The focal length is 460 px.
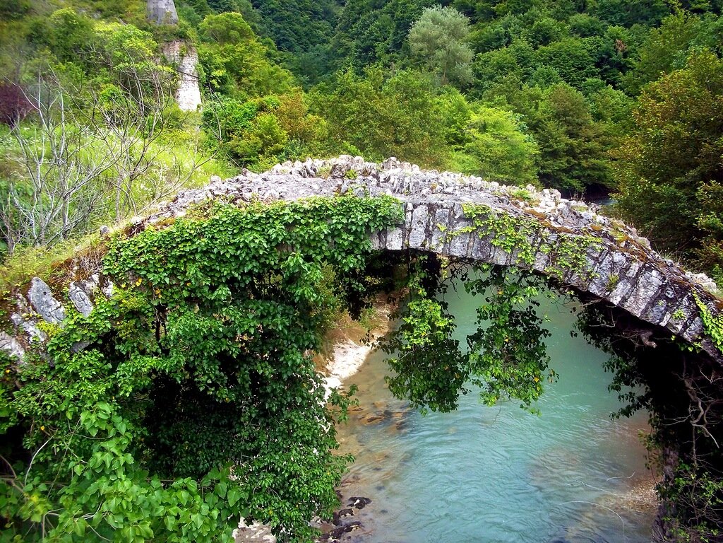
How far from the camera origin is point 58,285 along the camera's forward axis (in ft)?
15.9

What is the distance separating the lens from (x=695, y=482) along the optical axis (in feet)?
19.6

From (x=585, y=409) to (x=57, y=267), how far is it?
1123 cm

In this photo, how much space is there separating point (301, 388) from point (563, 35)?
40.9 m

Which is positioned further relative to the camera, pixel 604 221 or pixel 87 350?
pixel 604 221

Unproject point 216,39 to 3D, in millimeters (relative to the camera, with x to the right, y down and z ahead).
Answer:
(-8681, -13877, 27359)

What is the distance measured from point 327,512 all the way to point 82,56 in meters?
20.7

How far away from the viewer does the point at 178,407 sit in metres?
6.08

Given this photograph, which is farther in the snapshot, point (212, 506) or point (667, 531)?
point (667, 531)

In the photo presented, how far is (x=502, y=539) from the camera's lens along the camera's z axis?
25.2 ft

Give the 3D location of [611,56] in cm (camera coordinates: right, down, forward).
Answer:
(1844, -1588, 3378)

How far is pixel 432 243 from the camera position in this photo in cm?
575

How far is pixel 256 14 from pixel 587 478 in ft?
141

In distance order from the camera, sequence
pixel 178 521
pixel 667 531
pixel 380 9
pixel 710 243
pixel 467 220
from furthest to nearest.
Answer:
pixel 380 9 → pixel 710 243 → pixel 667 531 → pixel 467 220 → pixel 178 521

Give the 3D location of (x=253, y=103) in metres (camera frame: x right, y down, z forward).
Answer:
(-5.05, -7.82, 21.31)

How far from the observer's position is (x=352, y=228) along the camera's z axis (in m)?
5.62

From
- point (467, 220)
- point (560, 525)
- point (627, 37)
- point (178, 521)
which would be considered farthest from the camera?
point (627, 37)

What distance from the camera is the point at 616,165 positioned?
15.1 meters

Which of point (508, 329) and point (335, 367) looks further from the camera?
point (335, 367)

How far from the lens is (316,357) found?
13.4 m

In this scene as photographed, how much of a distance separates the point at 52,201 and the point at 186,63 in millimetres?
16277

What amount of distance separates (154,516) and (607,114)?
31.1 m

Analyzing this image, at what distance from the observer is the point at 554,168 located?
2623 cm
